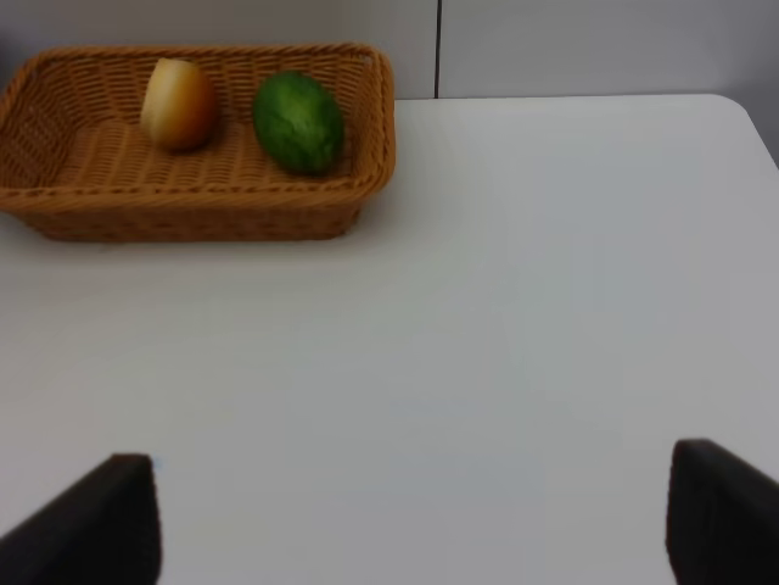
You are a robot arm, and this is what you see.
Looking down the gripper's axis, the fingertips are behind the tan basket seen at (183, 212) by 39.2 centimetres.
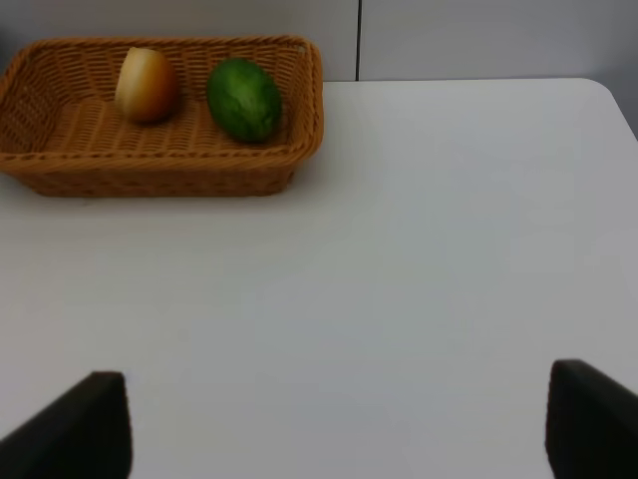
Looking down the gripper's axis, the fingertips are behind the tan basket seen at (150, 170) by 37.7 centimetres.
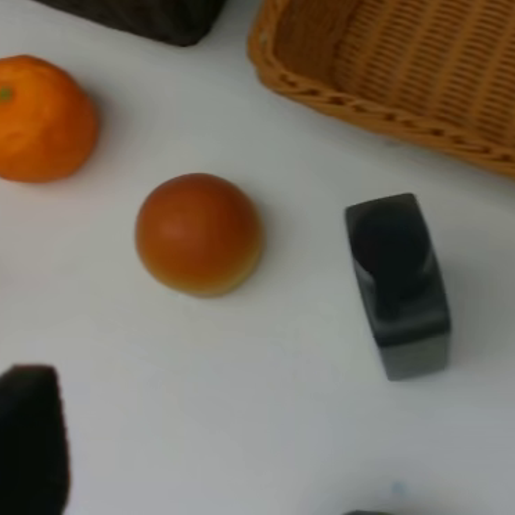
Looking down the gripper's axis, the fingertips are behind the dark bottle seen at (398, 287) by 19.0 centimetres.
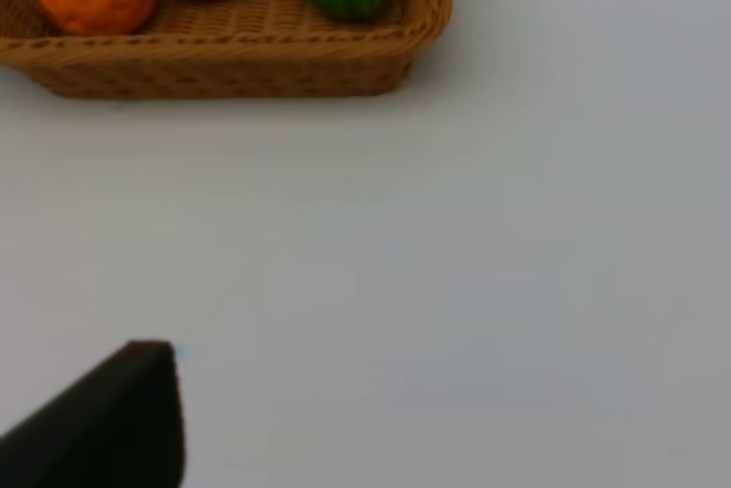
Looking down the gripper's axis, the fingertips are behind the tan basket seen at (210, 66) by 39.4 centimetres.
